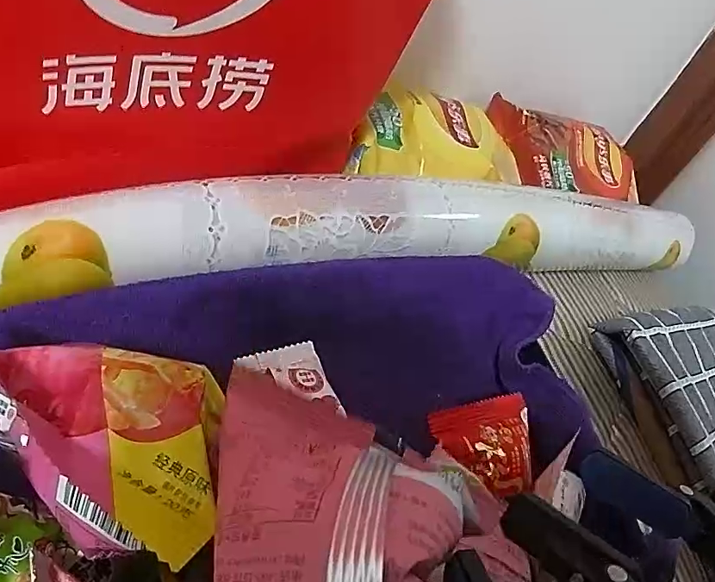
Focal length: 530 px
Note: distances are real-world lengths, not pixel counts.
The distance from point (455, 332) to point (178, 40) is 18.7 cm.
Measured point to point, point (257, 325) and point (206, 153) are 8.7 cm apart.
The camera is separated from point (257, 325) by 22.4 cm.
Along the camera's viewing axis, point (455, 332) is 26.6 cm out.
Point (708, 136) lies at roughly 53.5 cm from the camera.
